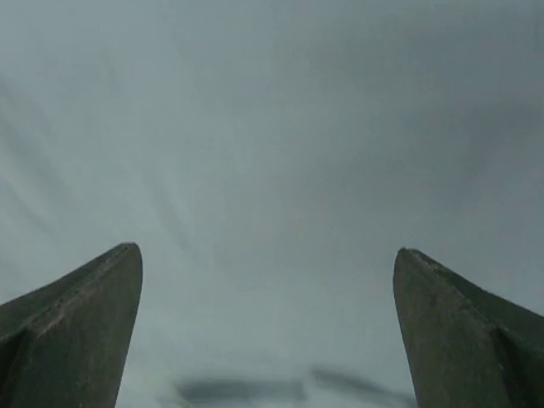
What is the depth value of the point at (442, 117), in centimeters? 24.6 cm
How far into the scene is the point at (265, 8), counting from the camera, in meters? 0.238 m
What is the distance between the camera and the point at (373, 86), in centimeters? 24.5 cm
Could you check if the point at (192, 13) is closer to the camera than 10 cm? no
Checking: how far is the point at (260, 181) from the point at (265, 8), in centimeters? 8.5 cm
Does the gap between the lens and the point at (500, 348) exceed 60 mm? yes
